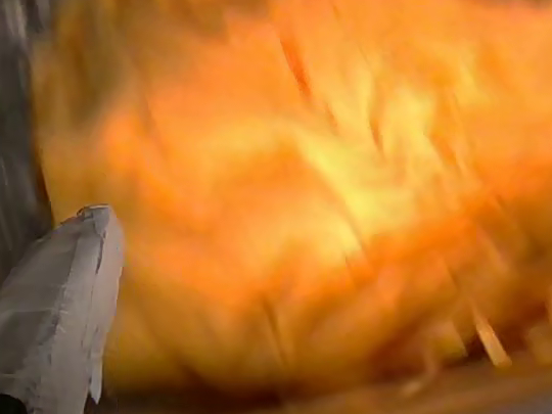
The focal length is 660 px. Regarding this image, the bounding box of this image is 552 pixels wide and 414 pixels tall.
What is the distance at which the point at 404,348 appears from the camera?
0.218 metres

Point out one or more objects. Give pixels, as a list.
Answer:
- yellow-orange garment (322, 170)

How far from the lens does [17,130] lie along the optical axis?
10.27 inches

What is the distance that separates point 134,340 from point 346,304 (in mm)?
74

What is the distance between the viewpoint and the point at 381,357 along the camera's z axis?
21.7 centimetres

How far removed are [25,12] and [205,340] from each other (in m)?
0.164

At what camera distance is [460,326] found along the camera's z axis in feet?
0.724

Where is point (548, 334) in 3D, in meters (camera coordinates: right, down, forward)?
(0.088, 0.041, 0.204)

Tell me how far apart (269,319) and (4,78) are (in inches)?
5.68

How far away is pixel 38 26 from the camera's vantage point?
285mm

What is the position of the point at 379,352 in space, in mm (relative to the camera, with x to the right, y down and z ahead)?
(35, 49, 219)

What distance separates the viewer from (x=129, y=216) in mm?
228

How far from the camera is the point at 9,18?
28.3 cm

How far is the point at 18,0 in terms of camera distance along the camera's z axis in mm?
288

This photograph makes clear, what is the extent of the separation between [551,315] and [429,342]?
4.1 centimetres
